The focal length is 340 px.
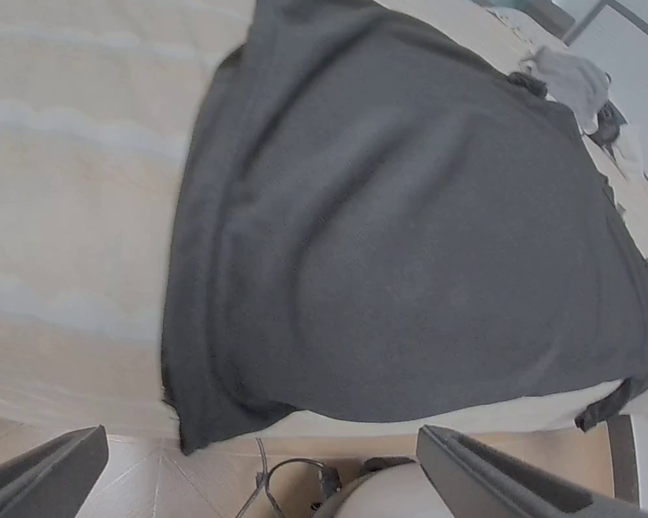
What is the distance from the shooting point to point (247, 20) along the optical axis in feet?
0.70

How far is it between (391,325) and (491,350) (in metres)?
0.07

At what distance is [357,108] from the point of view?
0.20 m

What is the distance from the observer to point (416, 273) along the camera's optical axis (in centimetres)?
15.6

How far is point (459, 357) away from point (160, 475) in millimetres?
451

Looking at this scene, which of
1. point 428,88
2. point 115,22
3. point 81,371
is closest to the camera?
point 81,371

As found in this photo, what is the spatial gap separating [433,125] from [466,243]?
105mm

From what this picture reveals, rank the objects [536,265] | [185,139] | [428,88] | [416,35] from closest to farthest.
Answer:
[185,139]
[536,265]
[428,88]
[416,35]

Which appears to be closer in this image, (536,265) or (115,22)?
(115,22)

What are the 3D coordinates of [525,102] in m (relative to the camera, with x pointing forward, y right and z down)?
(0.463, 0.315, -0.235)

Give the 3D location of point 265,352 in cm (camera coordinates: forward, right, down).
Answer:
(11.6, -2.0, 3.3)

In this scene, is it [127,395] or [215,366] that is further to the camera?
[127,395]

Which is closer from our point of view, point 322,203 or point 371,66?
point 322,203

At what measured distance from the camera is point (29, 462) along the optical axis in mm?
51

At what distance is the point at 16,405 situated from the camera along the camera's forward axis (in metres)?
0.15

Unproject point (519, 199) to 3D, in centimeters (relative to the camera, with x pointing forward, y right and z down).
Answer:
(25.8, 15.8, -4.8)

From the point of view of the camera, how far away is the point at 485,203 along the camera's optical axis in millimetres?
222

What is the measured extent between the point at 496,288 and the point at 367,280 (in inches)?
3.63

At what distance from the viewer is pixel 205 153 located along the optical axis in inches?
5.03

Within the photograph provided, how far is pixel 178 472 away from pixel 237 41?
0.52 m

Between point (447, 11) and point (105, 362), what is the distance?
916 mm

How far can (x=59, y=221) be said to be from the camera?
9.4cm

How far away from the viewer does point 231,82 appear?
0.15 metres
